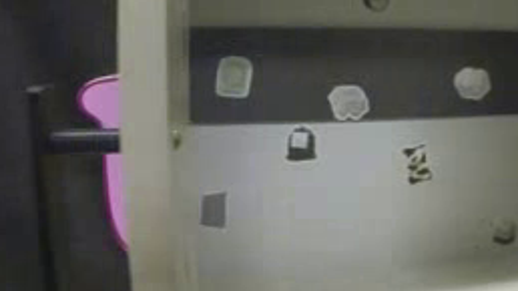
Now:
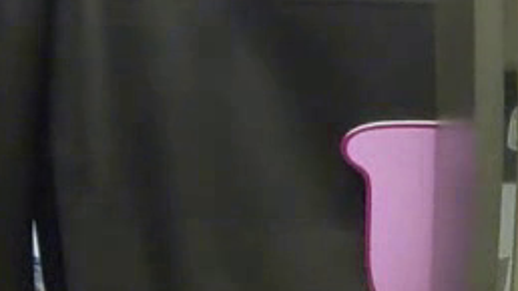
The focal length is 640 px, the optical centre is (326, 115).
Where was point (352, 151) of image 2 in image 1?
[87, 102]
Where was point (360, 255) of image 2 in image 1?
[100, 202]
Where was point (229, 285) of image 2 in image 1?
out of view
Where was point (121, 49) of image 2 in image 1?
out of view
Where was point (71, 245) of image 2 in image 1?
out of view
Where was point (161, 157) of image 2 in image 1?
out of view
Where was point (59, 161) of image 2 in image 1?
out of view
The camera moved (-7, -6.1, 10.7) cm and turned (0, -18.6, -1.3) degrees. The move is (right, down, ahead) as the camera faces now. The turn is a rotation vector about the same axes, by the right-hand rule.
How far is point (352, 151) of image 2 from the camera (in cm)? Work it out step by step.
Match in image 1: (87, 102)
Lens distortion: too large to triangulate
Depth ≈ 69.7 cm
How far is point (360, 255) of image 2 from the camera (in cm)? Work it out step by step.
Match in image 1: (100, 202)
Lens distortion: too large to triangulate
Depth ≈ 71.3 cm
